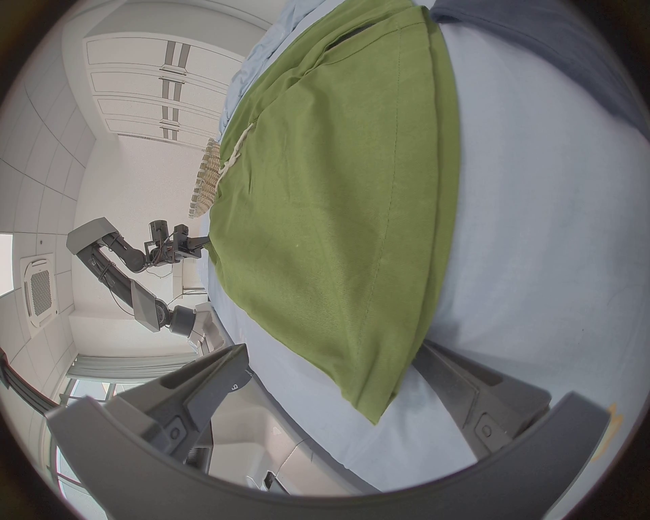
What's the depth of point 239,132 in this frame? A rough figure will do.
Approximately 27 centimetres.

What distance is point 275,301 from the camera at? A rough figure will do.
Approximately 13 centimetres.

How far from the camera would you say point 300,229 is? A rough figure will do.
Approximately 12 centimetres.

